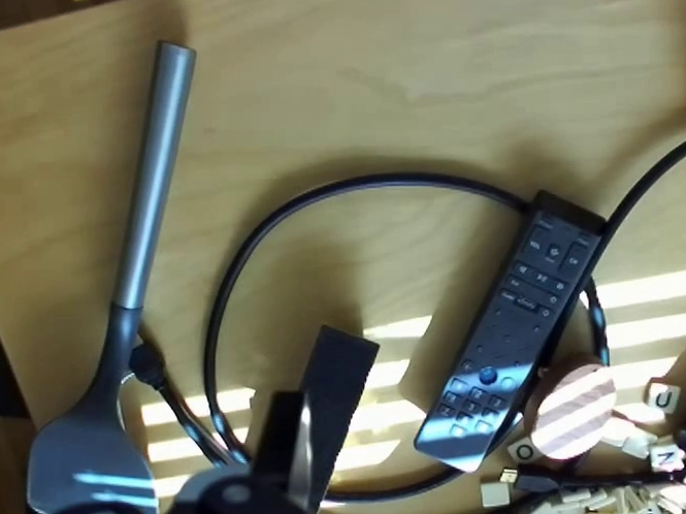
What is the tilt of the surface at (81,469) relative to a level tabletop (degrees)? 5 deg
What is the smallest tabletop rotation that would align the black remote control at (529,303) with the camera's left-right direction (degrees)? 68 deg
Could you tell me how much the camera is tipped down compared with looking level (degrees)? 76 deg
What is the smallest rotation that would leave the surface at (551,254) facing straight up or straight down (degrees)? 1 deg
